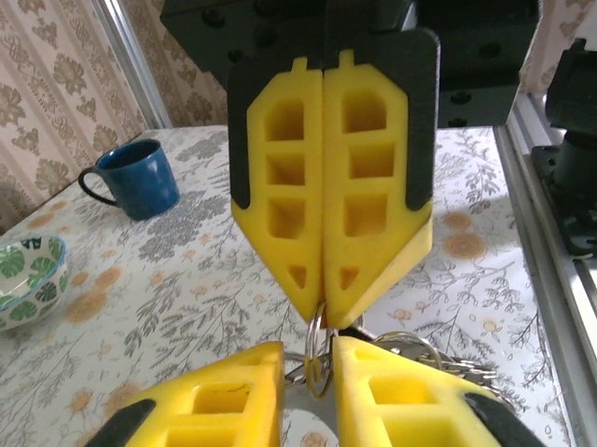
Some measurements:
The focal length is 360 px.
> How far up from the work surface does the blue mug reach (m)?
As it sits, the blue mug is 0.085 m tall.
